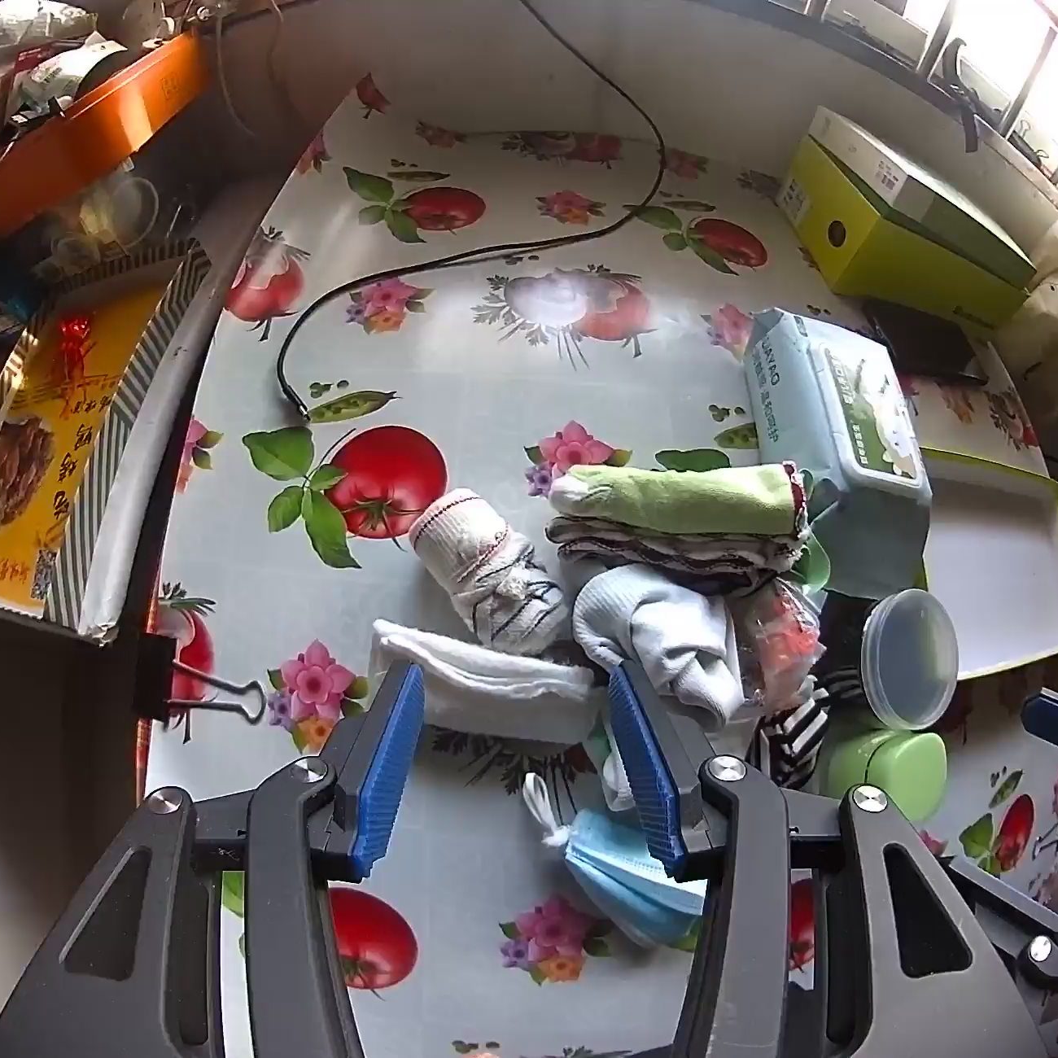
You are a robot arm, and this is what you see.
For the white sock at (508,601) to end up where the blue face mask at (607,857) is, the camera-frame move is 0.04 meters right, 0.11 meters down and 0.02 meters back.
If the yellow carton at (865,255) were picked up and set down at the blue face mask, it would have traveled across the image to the left.
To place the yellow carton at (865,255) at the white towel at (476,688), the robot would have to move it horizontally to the left in the image.
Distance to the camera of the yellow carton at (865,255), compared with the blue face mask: farther.
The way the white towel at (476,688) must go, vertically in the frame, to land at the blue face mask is down.
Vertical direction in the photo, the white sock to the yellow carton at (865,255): up.
